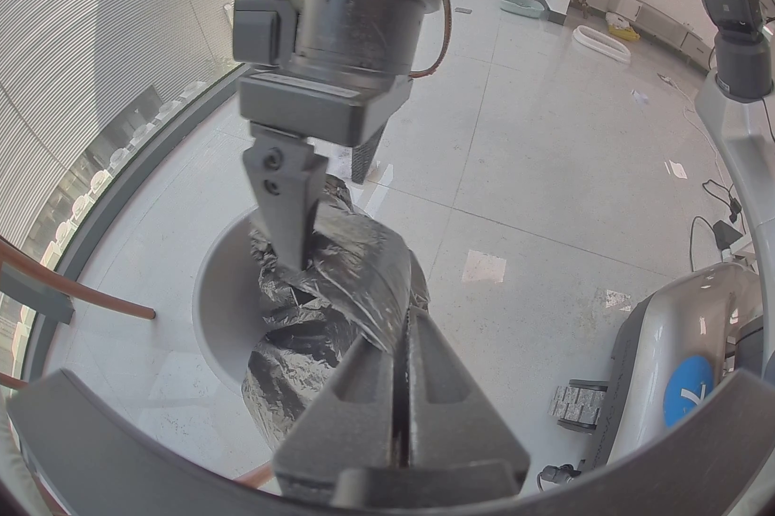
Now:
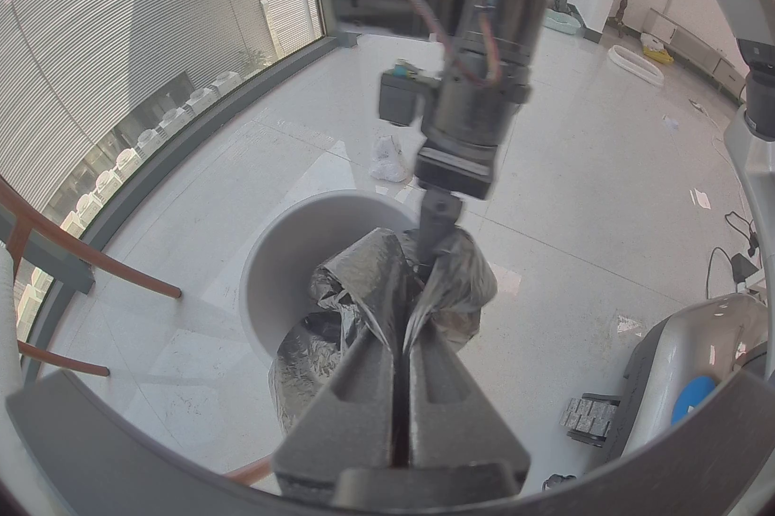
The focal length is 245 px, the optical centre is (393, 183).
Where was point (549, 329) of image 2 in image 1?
[528, 316]
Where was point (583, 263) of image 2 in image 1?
[559, 245]
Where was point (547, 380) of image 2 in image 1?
[532, 368]
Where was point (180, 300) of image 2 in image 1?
[154, 321]
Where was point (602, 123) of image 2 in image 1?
[569, 103]
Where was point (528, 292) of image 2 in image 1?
[503, 280]
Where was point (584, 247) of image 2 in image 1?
[558, 229]
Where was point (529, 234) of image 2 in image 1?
[500, 220]
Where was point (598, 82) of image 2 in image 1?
[563, 62]
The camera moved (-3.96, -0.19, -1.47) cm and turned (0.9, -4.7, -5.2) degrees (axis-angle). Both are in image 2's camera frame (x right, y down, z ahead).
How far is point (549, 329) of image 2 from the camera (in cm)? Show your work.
Match in image 1: (528, 316)
Lens distortion: too large to triangulate
Estimated depth ≈ 38.4 cm
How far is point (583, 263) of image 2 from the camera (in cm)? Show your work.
Match in image 1: (559, 245)
Lens distortion: too large to triangulate
Estimated depth ≈ 45.8 cm
